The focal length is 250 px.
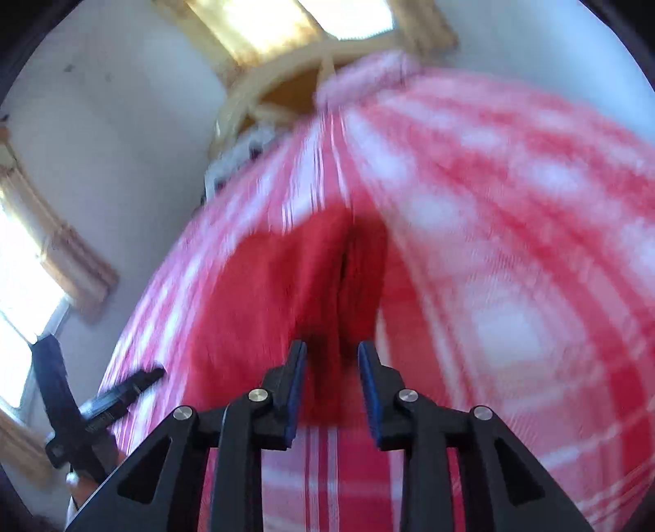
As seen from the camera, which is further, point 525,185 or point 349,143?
point 349,143

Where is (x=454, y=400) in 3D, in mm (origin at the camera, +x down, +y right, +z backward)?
(65, 68, -116)

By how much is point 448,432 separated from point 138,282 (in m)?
1.895

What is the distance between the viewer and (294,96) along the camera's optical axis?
1266mm

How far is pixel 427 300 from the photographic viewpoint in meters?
0.171

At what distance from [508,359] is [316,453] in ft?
0.423

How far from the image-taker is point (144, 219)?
1.527 m

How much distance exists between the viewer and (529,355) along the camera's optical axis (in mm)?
106

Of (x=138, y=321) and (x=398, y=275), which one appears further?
(x=138, y=321)

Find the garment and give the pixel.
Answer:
(286, 295)

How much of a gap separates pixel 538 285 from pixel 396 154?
0.326 metres

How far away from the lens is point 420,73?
2.726 feet

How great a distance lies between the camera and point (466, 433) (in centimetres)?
6.1

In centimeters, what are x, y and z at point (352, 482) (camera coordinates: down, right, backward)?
(11.5, 1.2, -11.0)

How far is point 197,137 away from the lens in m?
1.467

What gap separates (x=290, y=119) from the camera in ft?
4.530

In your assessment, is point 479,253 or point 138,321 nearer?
point 479,253

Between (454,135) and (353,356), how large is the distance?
1.245ft
